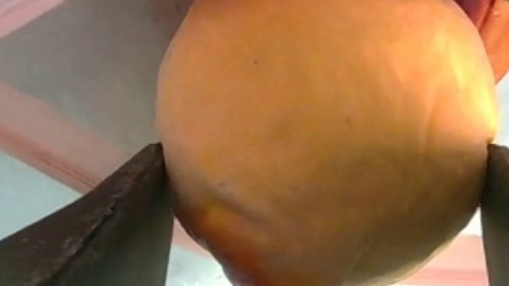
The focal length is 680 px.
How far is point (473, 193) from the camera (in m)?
0.13
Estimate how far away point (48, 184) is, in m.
0.16
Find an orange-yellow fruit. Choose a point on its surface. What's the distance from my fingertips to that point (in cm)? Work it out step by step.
Where the fingertips would meet: at (331, 163), depth ≈ 14.9 cm
Orange-yellow fruit: at (326, 84), depth ≈ 11.4 cm
Ahead = object depth - fingertip depth = 11.4 - 14.9 = -3.5 cm
Right of the fingertips ≈ 0.0 cm
Down from the fingertips ≈ -1.7 cm
Total distance = √(ahead² + right² + down²) = √((-3.5)² + 0.0² + (-1.7)²) = 3.9 cm
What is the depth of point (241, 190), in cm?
11.5
